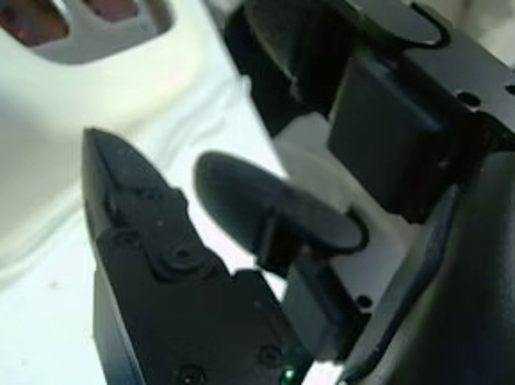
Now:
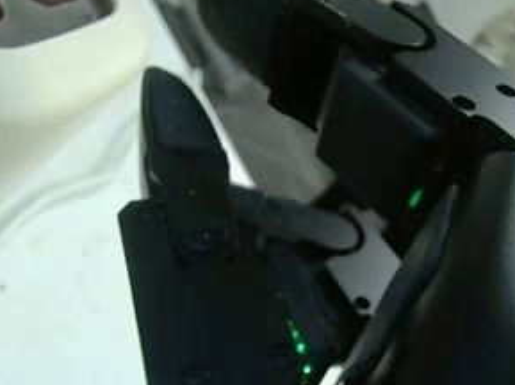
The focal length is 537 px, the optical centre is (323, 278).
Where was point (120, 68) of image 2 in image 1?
[175, 82]
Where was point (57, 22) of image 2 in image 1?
[119, 37]
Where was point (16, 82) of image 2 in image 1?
[79, 98]
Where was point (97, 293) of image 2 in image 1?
hidden
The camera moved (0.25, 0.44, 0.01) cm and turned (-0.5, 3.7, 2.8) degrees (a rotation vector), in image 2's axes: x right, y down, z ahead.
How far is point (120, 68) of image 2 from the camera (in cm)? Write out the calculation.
In image 1: (175, 82)
Lens distortion: small
Without the rotation = (175, 82) rotated by (0.5, -3.7, -2.8) degrees = (127, 81)
Shift in y = 81 - 68 = 13 px
Pixels from centre = 81 - 278 = -197 px
Depth = (focal length * move down - pixels from centre * move ahead) / shift = (537 * 0.44 - (-197) * 0.01) / 13 = (236.28 - (-1.97)) / 13 = 238.25 / 13 = 18.3 cm
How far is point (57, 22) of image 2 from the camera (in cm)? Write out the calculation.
In image 1: (119, 37)
Lens distortion: small
Without the rotation = (119, 37) rotated by (0.5, -3.7, -2.8) degrees = (65, 36)
Shift in y = 36 - 22 = 14 px
Pixels from centre = 36 - 278 = -242 px
Depth = (focal length * move down - pixels from centre * move ahead) / shift = (537 * 0.44 - (-242) * 0.01) / 14 = (236.28 - (-2.42)) / 14 = 238.7 / 14 = 17.1 cm
